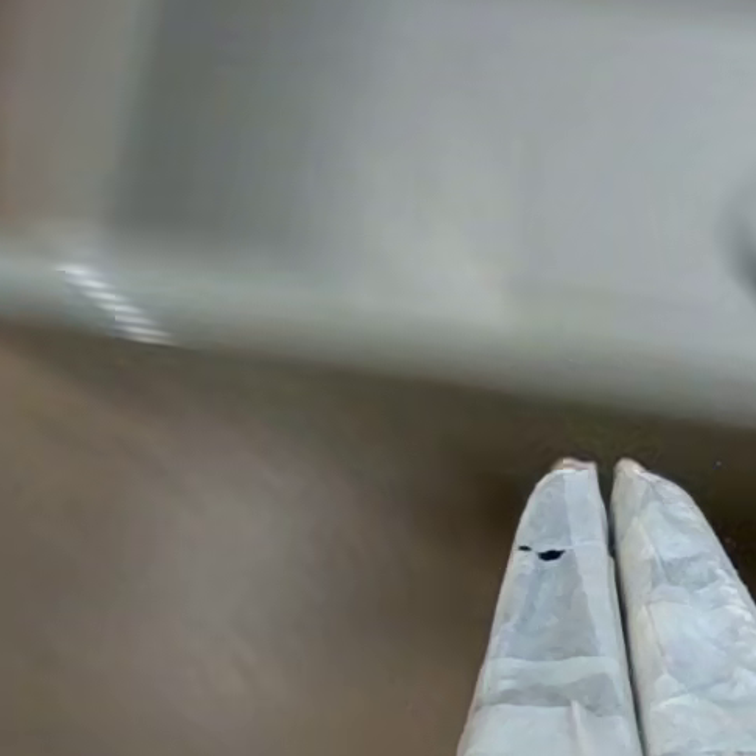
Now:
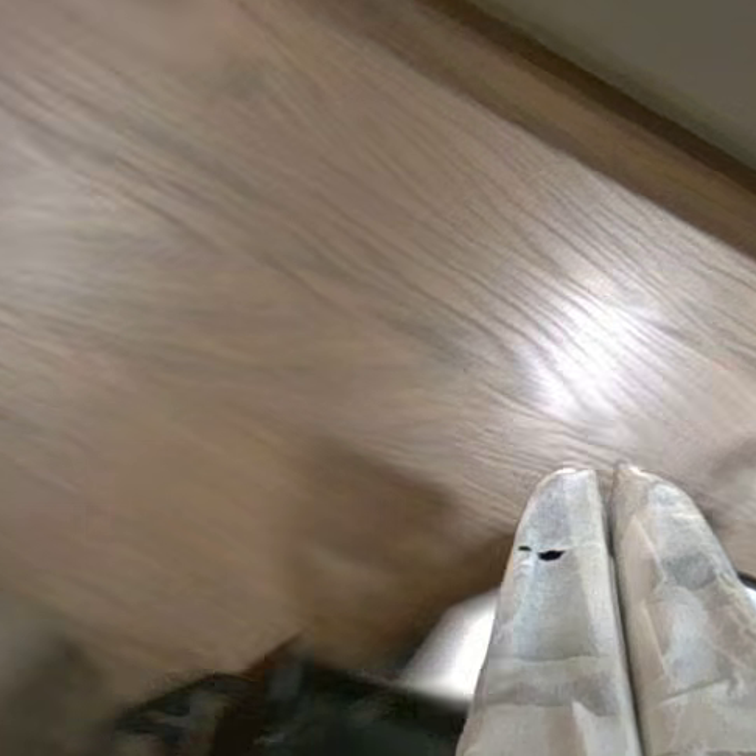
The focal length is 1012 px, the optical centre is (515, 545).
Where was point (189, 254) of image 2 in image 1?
[346, 537]
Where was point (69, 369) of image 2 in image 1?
[263, 682]
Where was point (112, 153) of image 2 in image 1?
[256, 468]
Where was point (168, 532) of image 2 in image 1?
out of view
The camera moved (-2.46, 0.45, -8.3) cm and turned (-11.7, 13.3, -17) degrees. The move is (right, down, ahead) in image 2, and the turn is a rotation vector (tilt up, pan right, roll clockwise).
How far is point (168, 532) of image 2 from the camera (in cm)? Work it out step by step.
In image 1: out of view, so can't triangulate
Depth by eye ≈ 95.9 cm
